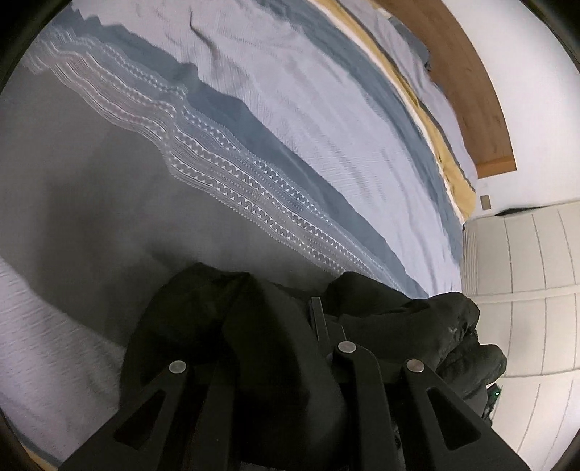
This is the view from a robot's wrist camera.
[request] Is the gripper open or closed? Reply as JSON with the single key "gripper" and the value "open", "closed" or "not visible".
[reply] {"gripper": "not visible"}
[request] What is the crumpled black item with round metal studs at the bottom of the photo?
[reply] It looks like a black garment, such as a jacket.
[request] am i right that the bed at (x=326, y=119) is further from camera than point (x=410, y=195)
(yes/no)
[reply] no
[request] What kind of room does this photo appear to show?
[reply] It appears to show a bedroom.
